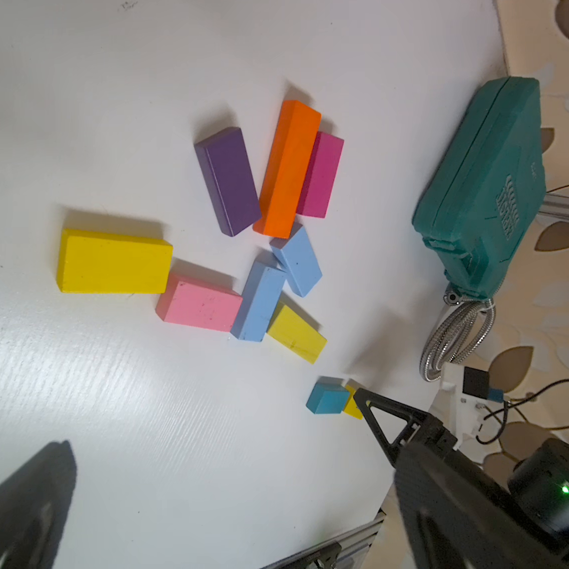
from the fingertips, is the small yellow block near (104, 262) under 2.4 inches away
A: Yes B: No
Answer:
B
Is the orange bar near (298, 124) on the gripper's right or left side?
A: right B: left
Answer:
A
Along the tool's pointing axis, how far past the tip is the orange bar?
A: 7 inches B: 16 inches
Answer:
A
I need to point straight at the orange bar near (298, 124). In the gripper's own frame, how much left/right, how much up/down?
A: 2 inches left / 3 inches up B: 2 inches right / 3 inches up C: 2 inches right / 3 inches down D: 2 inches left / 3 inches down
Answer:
B
